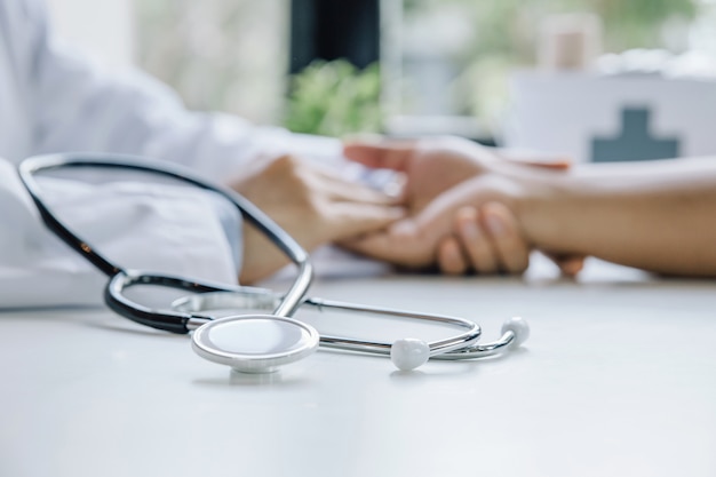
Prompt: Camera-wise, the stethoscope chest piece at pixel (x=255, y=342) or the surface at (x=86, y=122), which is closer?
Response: Between the stethoscope chest piece at pixel (x=255, y=342) and the surface at (x=86, y=122), the one that comes first in depth is the stethoscope chest piece at pixel (x=255, y=342).

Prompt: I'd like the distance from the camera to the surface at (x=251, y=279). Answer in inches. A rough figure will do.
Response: Along the camera's viewing axis, the surface at (x=251, y=279) is 26 inches out.

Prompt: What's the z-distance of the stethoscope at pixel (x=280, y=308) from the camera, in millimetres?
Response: In this image, the depth of the stethoscope at pixel (x=280, y=308) is roughly 521 millimetres.

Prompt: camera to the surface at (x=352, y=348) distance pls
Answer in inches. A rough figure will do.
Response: The range from the camera to the surface at (x=352, y=348) is 20 inches.

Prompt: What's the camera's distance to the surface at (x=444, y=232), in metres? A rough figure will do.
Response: The surface at (x=444, y=232) appears at a camera distance of 0.70 metres.

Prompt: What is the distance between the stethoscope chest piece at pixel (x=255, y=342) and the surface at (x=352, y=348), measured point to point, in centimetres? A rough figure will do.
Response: The direct distance between the stethoscope chest piece at pixel (x=255, y=342) and the surface at (x=352, y=348) works out to 4 centimetres.

